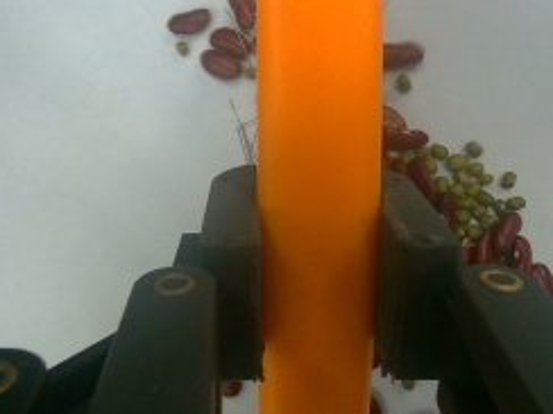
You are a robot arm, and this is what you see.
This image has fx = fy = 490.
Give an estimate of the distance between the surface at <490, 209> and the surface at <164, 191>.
4.3 inches
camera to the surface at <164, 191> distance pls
7.1 inches
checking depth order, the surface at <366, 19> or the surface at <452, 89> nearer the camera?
the surface at <366, 19>
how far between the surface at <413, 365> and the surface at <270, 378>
0.9 inches
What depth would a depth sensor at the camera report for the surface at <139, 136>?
7.2 inches
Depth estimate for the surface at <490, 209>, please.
5.7 inches
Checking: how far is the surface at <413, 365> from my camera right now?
2.9 inches
